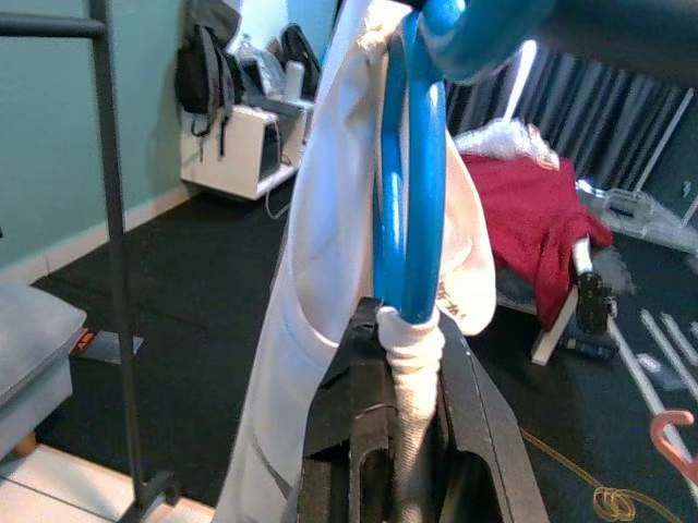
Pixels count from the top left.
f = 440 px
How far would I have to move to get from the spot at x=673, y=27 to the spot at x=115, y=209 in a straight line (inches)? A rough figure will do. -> ~24 in.
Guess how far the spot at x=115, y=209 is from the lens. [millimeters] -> ~557 mm.
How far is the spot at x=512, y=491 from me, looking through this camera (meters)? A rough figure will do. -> ~0.06 m.
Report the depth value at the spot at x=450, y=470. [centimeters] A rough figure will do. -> ~7 cm.
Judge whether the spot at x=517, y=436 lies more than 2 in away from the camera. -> Yes.
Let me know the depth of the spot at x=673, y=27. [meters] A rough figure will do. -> ~0.07 m.
